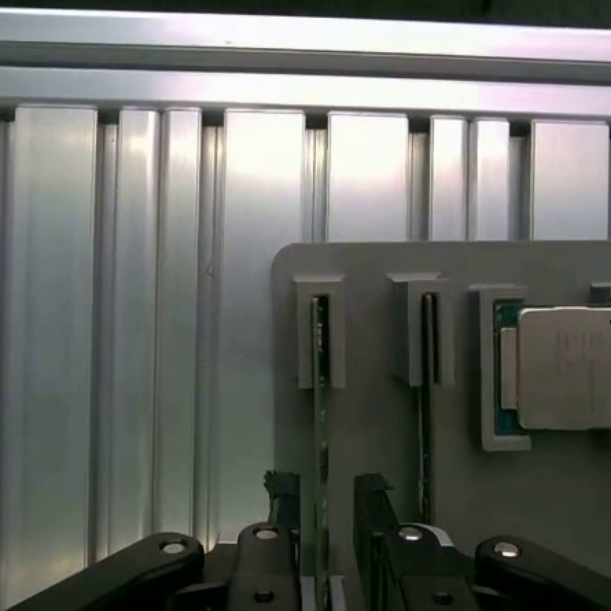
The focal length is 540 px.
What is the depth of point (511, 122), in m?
0.212
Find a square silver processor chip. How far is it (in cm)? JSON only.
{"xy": [569, 367], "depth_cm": 18.8}
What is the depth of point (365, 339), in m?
0.200
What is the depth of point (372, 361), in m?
0.199
